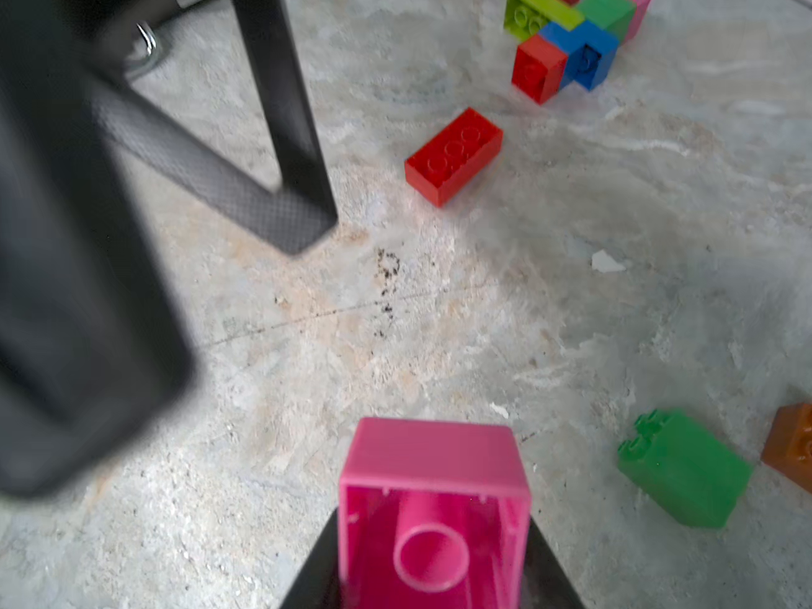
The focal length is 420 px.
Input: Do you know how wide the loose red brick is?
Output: 0.038 meters.
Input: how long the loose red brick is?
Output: 0.072 meters.
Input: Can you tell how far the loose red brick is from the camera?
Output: 0.286 meters.
